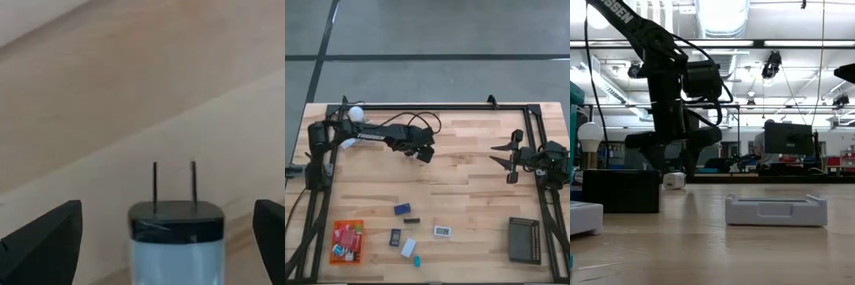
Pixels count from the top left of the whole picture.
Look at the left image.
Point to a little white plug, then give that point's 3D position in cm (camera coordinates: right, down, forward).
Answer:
(176, 264), at (0.9, 3.2, 8.8)

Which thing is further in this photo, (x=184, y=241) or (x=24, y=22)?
(x=24, y=22)

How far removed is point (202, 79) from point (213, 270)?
60mm

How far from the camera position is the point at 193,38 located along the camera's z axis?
111 millimetres

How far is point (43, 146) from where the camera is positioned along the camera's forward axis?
0.112m

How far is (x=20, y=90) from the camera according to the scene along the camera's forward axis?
0.112 metres

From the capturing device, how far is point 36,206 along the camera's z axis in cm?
11.2

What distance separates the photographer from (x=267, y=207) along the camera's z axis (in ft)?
0.324

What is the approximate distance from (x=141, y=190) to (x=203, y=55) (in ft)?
0.163

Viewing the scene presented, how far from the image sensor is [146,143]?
112 mm

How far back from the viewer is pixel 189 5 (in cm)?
11.1

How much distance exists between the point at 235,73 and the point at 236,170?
3.3cm

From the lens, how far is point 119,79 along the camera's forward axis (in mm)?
111

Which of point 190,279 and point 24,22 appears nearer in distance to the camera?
point 190,279

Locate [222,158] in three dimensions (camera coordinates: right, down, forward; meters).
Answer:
(0.027, 0.005, 0.112)

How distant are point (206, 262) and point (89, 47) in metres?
0.076

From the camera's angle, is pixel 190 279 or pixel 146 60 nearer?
pixel 190 279

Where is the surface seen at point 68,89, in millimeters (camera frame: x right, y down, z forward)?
(-25, -18, 112)
